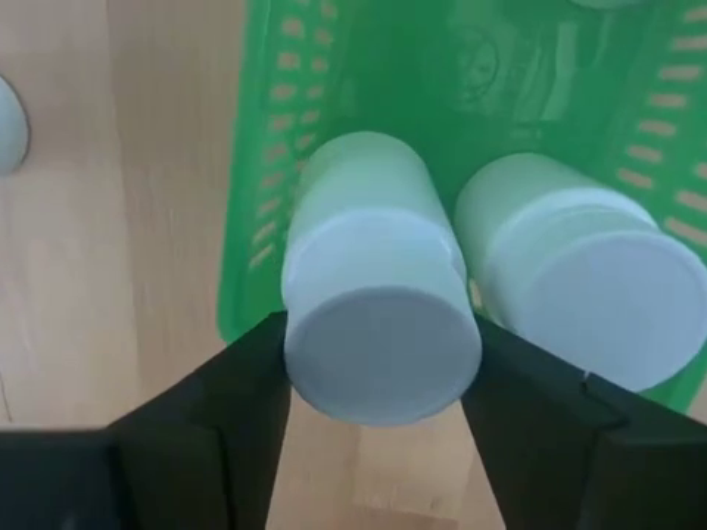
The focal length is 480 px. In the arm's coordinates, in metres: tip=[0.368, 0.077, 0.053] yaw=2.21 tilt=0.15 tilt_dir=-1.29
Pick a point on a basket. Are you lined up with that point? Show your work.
Basket: pixel (639, 89)
Going straight down, the gripper lands at: (366, 344)
Offset right in the picture ≈ 0.075 m
Offset up in the picture ≈ 0.057 m
Picture right, in the arm's axes = (cos(yaw), sin(yaw)) = (cos(2.21), sin(2.21)) = (-0.597, 0.803)
Picture up, in the arm's axes = (-sin(yaw), cos(yaw)) = (-0.803, -0.597)
Move = offset right × picture right + offset up × picture up = 0.075 × (-0.597, 0.803) + 0.057 × (-0.803, -0.597) = (-0.091, 0.026) m
Target = tip + move = (0.368, 0.077) + (-0.091, 0.026) = (0.277, 0.103) m
Length of the move = √((-0.091)² + 0.026²) = 0.095 m
Lined up (within 0.02 m)? 0.095 ≥ 0.02, so no
